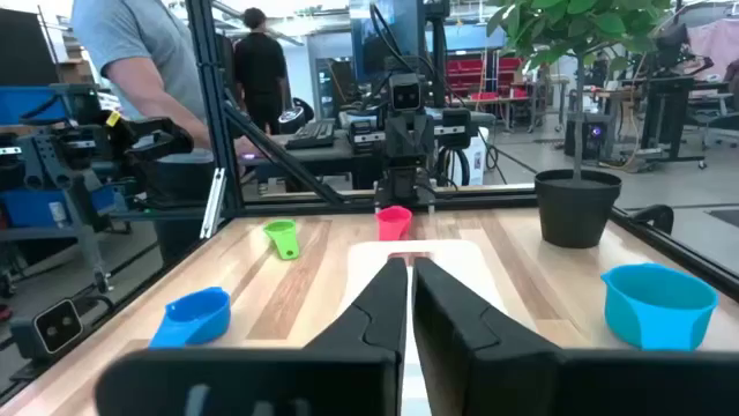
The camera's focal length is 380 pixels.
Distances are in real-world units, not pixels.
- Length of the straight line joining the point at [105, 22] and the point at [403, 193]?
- 73.3 cm
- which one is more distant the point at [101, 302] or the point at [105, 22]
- The point at [105, 22]
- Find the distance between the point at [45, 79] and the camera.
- 248.1 cm
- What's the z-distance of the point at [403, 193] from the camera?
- 73.9 cm
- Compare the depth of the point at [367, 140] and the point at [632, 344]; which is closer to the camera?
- The point at [632, 344]
